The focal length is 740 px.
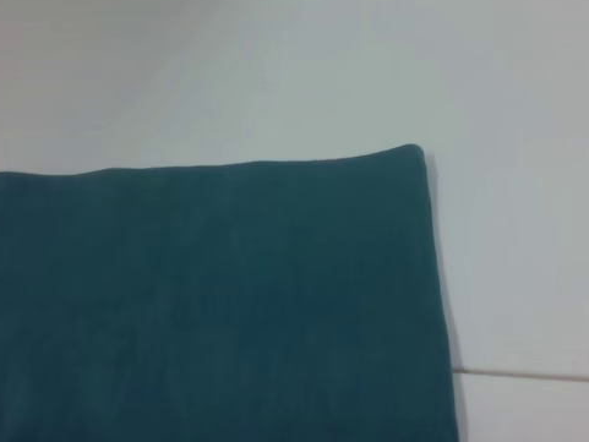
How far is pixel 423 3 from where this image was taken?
574 mm

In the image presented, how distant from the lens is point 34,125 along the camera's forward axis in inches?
20.39

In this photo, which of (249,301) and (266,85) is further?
(266,85)

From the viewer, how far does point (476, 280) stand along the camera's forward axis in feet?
1.20

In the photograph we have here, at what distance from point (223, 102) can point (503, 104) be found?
0.605 feet

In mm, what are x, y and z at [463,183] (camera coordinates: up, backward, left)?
(21, -419, -94)

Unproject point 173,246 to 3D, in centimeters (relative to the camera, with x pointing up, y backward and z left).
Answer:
(-1.4, -41.0, 6.7)

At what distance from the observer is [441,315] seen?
13.83 inches

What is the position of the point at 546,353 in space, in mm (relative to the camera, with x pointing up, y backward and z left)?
(-57, -330, -109)

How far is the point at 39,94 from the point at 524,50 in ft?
1.14

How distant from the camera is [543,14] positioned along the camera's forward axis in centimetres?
53.7

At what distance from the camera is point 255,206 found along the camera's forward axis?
1.396 feet

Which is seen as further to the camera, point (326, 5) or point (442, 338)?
point (326, 5)

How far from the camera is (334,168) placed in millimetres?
439

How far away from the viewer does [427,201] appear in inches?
16.07

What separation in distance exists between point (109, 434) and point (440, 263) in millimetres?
177

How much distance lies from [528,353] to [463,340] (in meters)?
0.03

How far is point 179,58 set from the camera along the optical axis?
0.56 metres

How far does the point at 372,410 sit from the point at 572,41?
0.32 m

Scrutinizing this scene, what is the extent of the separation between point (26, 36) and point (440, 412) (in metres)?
0.48
